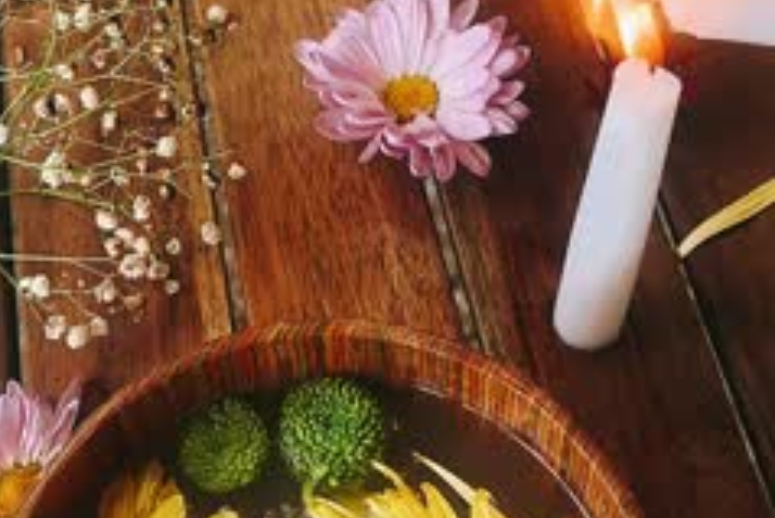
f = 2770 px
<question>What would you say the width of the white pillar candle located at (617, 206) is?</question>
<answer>Approximately 17 mm.</answer>
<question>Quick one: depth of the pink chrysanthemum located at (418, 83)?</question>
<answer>Approximately 758 mm.</answer>
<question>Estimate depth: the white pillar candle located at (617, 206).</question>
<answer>Approximately 653 mm.</answer>
